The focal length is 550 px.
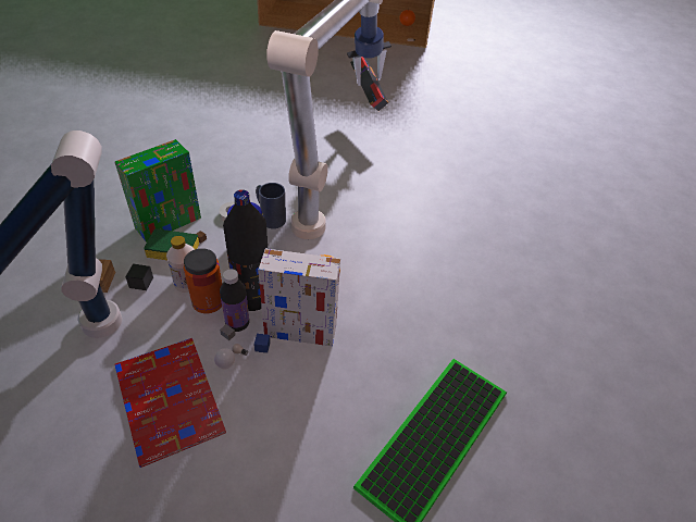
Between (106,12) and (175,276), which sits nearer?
(175,276)

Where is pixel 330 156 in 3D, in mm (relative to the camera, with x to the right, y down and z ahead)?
(-56, -325, 1710)

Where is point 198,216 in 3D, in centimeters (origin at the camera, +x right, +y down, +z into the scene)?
(-39.9, -11.8, 147.5)

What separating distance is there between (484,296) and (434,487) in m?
0.506

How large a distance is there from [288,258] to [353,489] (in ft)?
1.478

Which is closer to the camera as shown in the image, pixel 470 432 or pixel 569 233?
pixel 470 432

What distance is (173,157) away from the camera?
1.311 metres

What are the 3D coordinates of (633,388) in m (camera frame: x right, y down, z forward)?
(0.614, 0.275, 1.189)

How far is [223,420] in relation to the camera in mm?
1088

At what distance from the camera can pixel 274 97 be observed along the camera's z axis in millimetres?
1930

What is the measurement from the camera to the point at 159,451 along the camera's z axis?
1027 mm

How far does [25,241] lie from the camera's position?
0.925 m

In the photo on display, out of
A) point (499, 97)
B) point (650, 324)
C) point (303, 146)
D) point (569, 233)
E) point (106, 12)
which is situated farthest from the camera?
point (106, 12)

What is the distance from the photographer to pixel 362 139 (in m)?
1.781

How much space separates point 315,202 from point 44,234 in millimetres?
700

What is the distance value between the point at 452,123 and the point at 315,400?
1.142 m

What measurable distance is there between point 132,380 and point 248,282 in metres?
0.308

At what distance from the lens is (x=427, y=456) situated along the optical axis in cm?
104.2

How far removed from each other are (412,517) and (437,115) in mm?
1350

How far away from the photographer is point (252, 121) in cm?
182.0

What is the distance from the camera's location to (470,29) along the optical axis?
240.2cm

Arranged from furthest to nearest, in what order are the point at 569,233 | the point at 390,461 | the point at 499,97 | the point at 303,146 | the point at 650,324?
the point at 499,97, the point at 569,233, the point at 650,324, the point at 303,146, the point at 390,461
